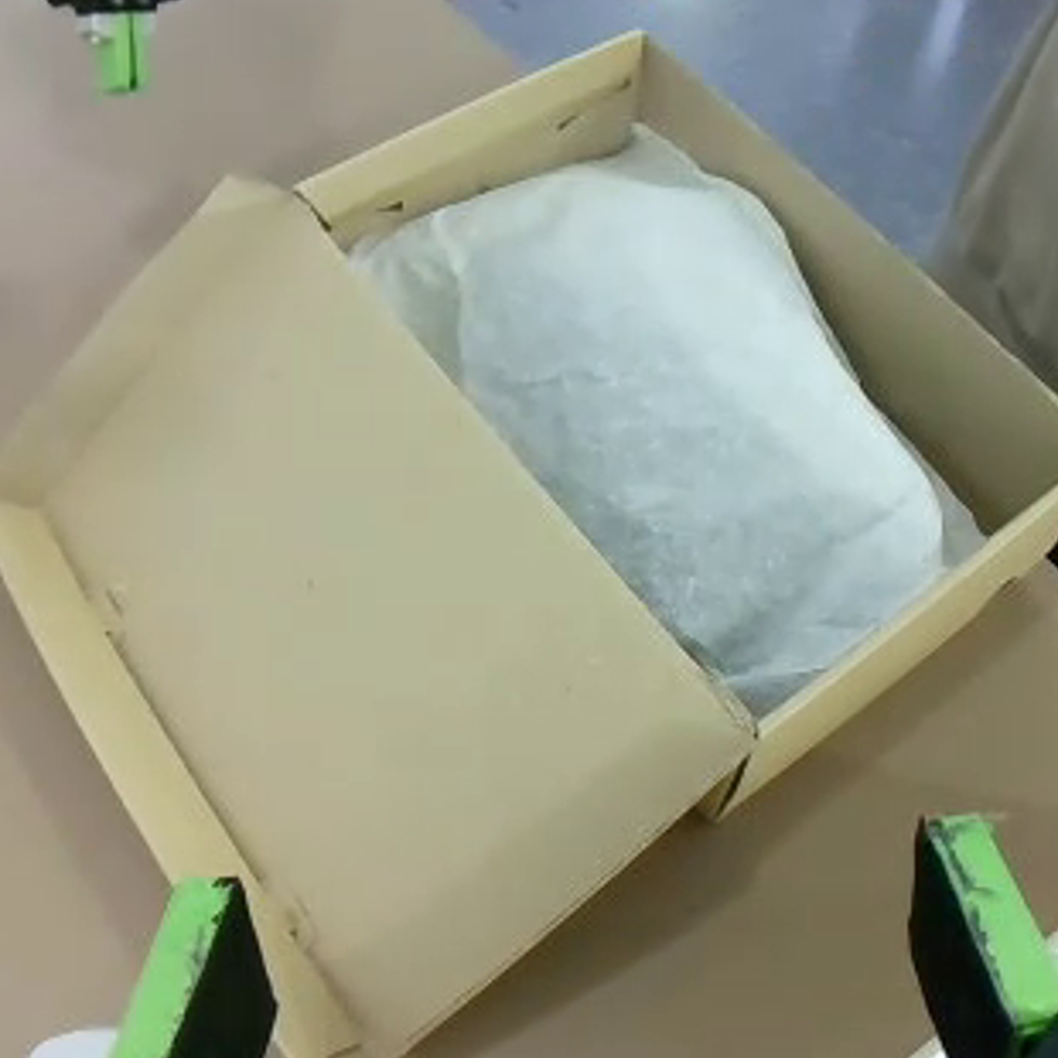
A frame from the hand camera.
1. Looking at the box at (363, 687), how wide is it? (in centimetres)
42.1cm or so.
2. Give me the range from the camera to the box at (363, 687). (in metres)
The box at (363, 687) sits about 0.488m away.
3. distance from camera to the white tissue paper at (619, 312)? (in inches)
It's about 22.2in away.
